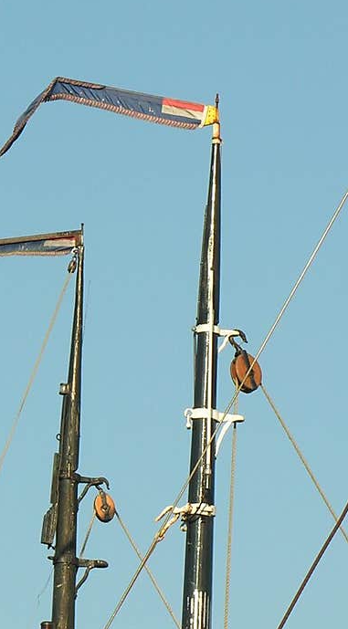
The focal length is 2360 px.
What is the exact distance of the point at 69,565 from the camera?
26.9 meters

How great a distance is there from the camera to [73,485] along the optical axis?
2749 cm

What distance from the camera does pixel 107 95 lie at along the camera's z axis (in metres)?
28.9

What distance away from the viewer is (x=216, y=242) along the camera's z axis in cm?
2652

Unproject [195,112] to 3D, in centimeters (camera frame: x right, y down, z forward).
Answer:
(25, -236, 2747)

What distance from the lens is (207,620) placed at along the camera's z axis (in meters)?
24.5

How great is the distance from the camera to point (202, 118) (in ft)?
89.7

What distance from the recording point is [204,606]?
80.4 feet

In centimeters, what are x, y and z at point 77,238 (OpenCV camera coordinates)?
(-119, -93, 2897)

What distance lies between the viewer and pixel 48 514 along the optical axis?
2736 cm

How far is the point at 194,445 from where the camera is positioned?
83.3 ft

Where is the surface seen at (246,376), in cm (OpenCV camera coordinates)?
(76, 66, 2502)
